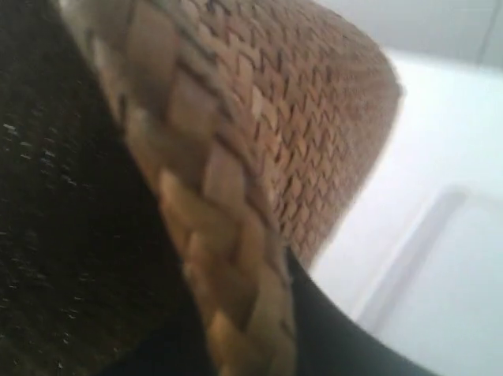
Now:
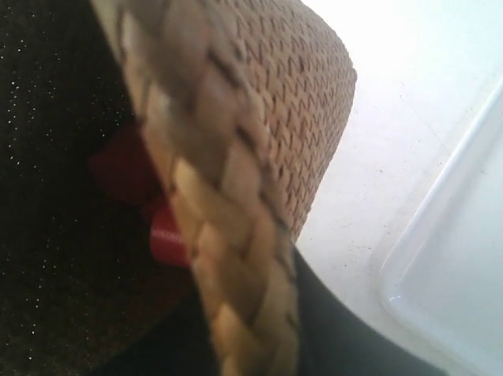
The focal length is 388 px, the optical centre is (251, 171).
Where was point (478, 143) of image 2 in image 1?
[426, 225]
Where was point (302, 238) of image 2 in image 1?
hidden
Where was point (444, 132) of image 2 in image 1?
[399, 216]
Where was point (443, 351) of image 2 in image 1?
out of view
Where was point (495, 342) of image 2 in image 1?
out of view
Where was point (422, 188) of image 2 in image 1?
[384, 261]
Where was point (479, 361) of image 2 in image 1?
out of view
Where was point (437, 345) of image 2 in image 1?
out of view
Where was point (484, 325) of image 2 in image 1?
out of view
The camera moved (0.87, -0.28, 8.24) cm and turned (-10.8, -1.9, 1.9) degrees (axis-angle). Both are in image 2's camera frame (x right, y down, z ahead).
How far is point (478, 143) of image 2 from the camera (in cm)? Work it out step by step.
Same point in image 1: (426, 225)
Lens distortion: small
Without the rotation = (426, 225) rotated by (10.8, 1.9, -1.9) degrees = (441, 146)
Disparity in x = 441 − 478 = -37 px
Pixels from centre = 441 − 251 = 190 px
Depth = (focal length × move right − pixels from centre × move ahead) / disparity = (388 × 0.87 − 190 × 8.24) / (-37) = (337.56 − 1565.6) / (-37) = -1228.04 / (-37) = 33.2 cm
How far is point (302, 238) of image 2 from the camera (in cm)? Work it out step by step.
Same point in image 1: hidden, so can't triangulate
Depth by eye ≈ 35.0 cm
